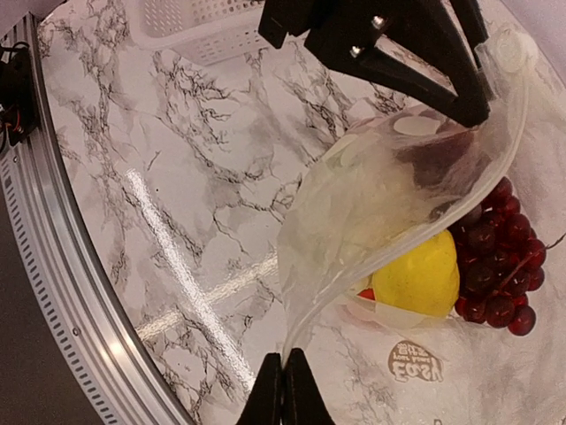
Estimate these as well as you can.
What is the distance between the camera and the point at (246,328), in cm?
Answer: ~30.3 cm
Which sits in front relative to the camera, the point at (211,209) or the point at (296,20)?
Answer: the point at (296,20)
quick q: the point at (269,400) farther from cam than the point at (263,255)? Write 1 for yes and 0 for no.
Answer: 0
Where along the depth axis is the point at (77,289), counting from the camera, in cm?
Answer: ~32.1 cm
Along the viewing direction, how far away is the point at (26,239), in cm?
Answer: ~33.4 cm
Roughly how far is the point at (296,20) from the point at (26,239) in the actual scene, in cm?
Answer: ~44.5 cm
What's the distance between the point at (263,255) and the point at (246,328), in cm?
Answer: ~8.0 cm
